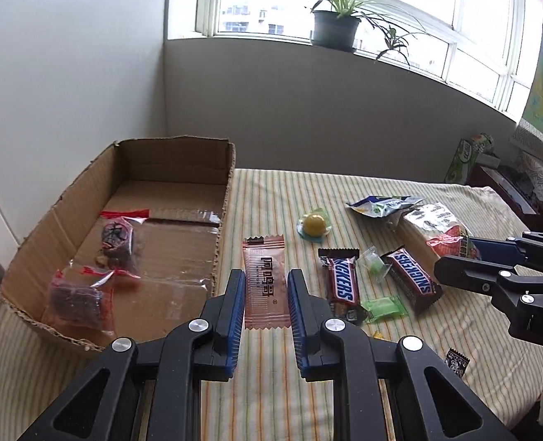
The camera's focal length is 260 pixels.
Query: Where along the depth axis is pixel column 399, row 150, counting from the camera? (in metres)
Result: roughly 0.823 metres
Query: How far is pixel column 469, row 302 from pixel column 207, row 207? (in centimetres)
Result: roughly 32.6 centimetres
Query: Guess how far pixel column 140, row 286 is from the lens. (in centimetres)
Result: roughly 19.4 centimetres
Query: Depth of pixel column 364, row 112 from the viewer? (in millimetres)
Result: roughly 726 millimetres
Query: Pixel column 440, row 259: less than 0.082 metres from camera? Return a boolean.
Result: false
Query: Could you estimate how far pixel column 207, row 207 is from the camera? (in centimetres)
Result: roughly 28.8 centimetres
